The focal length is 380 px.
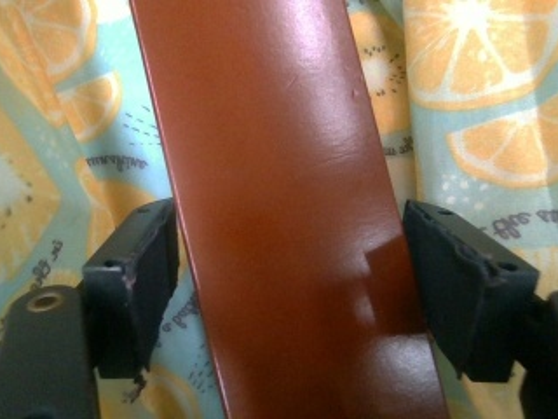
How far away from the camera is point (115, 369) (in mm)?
69

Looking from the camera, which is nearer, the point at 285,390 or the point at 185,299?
the point at 285,390

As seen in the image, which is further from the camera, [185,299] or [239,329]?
[185,299]

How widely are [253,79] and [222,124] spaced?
13 millimetres

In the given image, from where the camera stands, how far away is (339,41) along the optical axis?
0.089 m

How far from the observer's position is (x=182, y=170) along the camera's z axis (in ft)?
0.285

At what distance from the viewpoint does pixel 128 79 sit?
12.7 cm

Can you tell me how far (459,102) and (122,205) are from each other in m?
0.107

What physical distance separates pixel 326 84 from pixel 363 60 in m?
0.065

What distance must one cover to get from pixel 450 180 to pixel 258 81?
56 mm

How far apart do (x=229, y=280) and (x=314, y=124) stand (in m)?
0.041

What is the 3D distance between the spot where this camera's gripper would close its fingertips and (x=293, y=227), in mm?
27

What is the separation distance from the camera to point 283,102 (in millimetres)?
88

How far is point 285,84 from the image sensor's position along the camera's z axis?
8.8cm

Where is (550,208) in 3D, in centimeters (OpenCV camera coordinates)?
(6.0, 0.0, 8.8)

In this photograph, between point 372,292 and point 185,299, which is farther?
point 185,299

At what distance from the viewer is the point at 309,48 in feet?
0.291

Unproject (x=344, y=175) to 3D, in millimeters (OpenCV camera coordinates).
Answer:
(15, -8, 88)

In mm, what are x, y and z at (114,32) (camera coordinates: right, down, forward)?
(-57, -62, 127)

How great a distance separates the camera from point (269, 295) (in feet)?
0.280

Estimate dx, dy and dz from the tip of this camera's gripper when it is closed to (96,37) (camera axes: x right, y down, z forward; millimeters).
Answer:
(-63, -68, 13)

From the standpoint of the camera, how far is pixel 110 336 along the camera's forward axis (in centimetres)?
6.7

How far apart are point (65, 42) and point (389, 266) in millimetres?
126

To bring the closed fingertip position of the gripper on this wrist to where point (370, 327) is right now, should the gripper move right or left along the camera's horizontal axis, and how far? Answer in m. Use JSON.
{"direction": "right", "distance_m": 0.020}

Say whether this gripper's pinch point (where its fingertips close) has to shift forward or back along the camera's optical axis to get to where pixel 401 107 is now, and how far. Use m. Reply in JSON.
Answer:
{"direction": "forward", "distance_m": 0.028}
